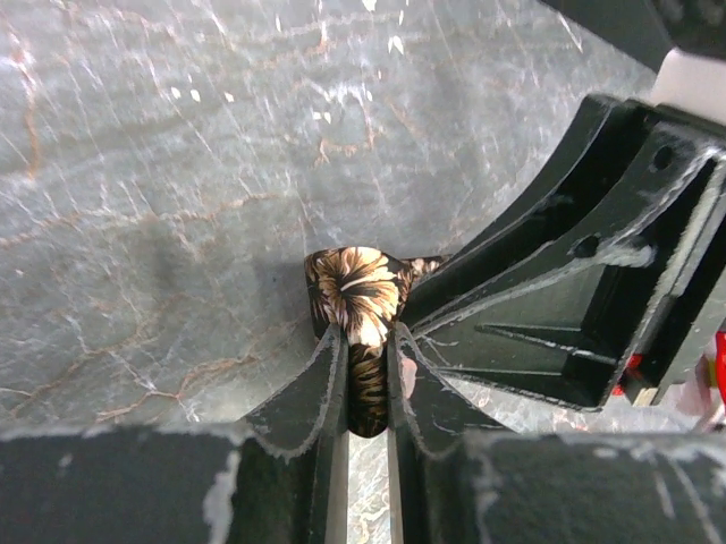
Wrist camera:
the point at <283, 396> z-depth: 9 centimeters
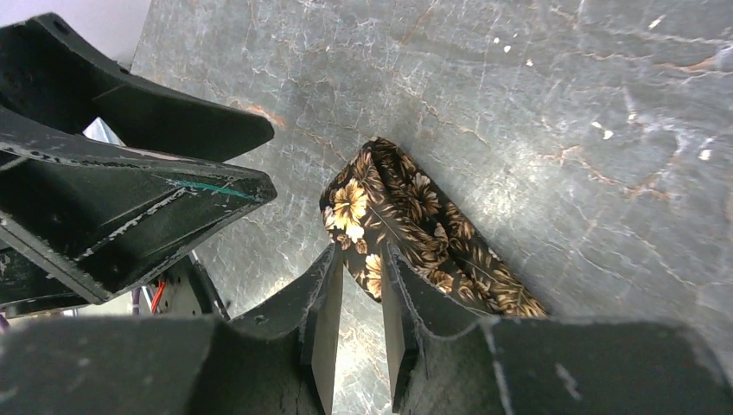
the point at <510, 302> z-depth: 17 centimeters
